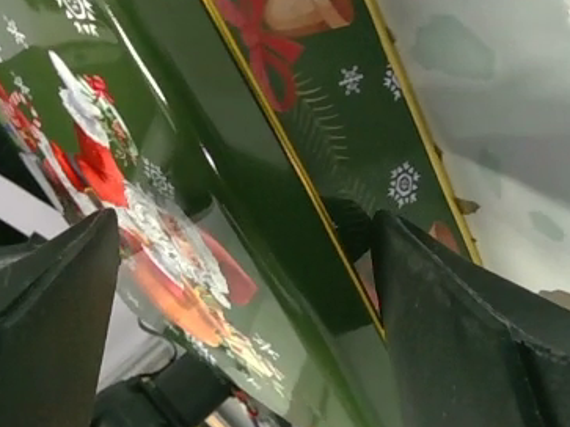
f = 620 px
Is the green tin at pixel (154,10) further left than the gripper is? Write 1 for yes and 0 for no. 1
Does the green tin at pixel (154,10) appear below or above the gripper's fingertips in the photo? The green tin at pixel (154,10) appears above the gripper's fingertips in the photo.
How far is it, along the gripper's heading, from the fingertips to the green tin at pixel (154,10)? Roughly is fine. 1 centimeter ahead.
